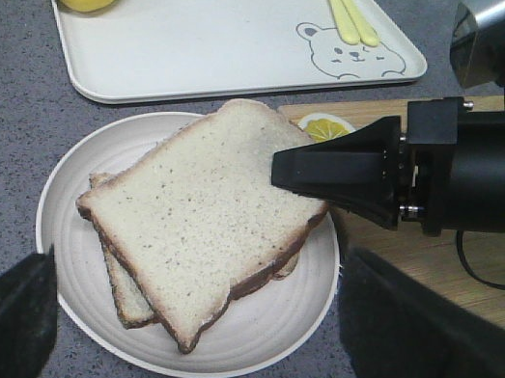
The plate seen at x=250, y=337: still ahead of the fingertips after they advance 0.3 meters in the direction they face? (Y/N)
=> N
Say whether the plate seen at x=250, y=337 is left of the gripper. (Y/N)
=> N
